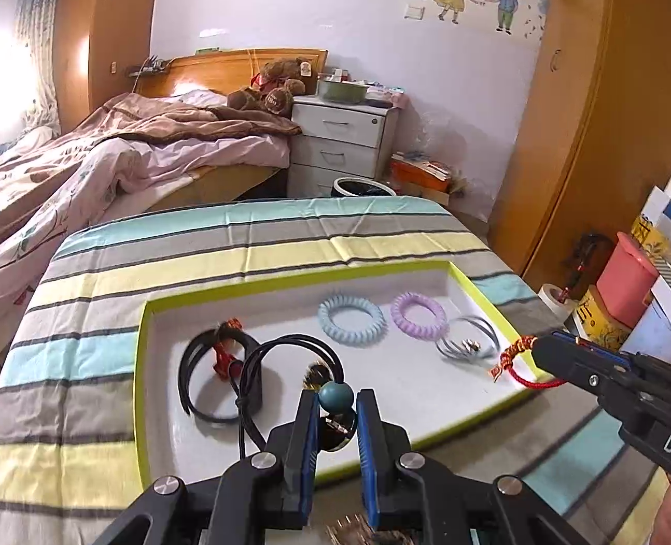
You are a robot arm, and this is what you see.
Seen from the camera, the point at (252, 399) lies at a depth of 17.9 cm.
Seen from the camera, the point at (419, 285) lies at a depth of 30.9 cm.
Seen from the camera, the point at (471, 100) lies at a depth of 137.6 cm.
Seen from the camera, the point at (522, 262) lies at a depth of 94.9 cm.
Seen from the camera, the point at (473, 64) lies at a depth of 127.9 cm.
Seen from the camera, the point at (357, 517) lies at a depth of 13.9 cm.
